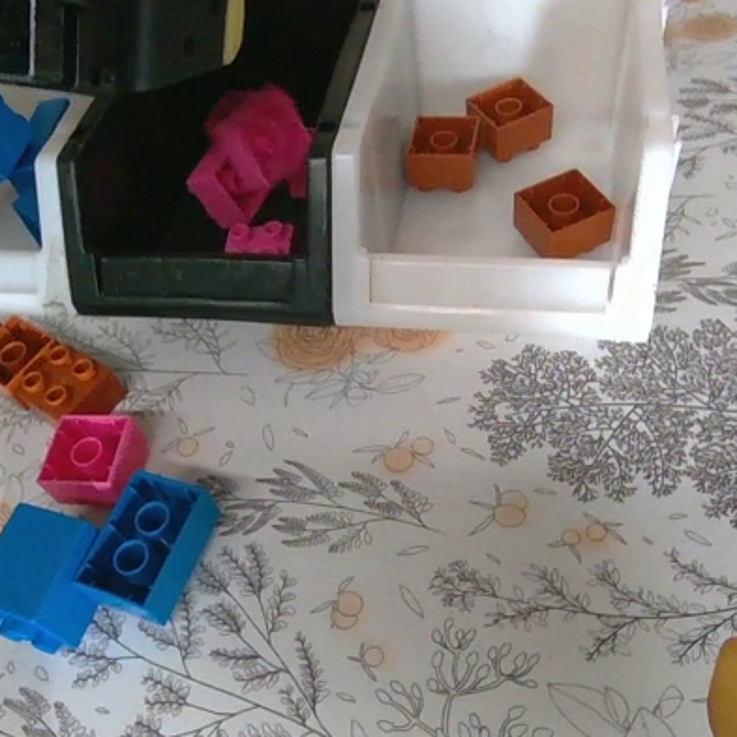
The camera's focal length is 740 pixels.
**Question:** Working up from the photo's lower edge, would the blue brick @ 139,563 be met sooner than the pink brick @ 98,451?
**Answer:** yes

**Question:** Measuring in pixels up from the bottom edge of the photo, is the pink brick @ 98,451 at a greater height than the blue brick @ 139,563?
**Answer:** yes

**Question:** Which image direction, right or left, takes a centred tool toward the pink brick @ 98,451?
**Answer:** left

